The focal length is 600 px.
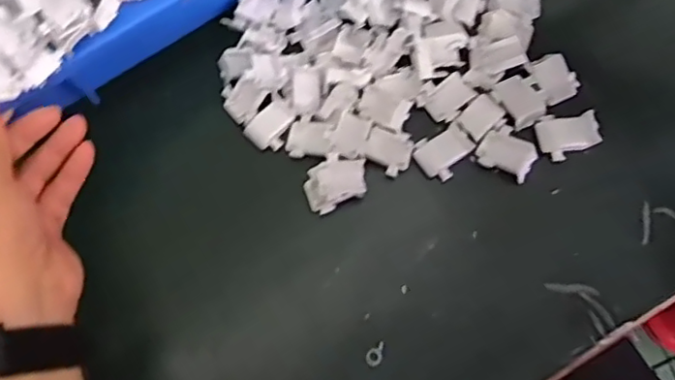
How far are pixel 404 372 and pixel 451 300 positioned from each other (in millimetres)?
50

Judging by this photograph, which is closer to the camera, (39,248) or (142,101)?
(39,248)

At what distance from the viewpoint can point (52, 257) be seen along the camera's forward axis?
0.303 m

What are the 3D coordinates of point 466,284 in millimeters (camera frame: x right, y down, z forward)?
(75, 55, 382)

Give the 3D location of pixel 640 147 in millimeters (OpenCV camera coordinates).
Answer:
(199, -30, 425)

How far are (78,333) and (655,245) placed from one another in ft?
1.190

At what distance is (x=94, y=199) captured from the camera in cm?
40.8

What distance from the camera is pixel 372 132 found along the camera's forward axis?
39.7cm

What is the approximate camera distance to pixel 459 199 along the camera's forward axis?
1.299 feet

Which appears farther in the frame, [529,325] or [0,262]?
[529,325]

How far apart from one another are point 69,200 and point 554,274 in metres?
0.297

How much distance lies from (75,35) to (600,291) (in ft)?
1.119

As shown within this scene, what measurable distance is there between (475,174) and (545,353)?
11.1 centimetres

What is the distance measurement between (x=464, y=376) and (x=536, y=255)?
0.086 meters

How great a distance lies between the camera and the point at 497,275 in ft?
1.265

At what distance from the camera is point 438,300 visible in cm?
38.0

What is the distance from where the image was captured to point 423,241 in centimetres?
38.9

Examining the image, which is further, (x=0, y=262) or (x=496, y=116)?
(x=496, y=116)

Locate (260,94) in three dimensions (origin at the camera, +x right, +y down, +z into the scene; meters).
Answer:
(-0.051, -0.064, 0.394)

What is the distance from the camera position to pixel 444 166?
0.397 meters

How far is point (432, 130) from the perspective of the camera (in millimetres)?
409
